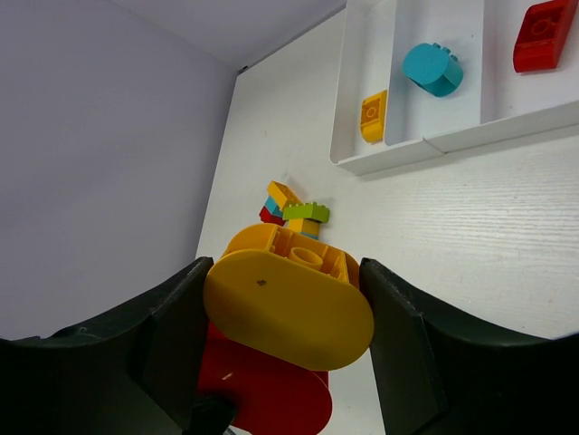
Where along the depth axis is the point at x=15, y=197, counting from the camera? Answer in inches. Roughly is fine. Estimated at 25 in.
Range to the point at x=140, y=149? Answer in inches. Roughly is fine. About 30 in from the camera.
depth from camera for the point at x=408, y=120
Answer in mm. It's roughly 417 mm from the lens.
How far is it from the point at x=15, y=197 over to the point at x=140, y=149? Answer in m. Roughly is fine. Straight line: 0.24 m.
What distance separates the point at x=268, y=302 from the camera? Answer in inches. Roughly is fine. 5 in from the camera.
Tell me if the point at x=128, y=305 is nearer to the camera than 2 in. no
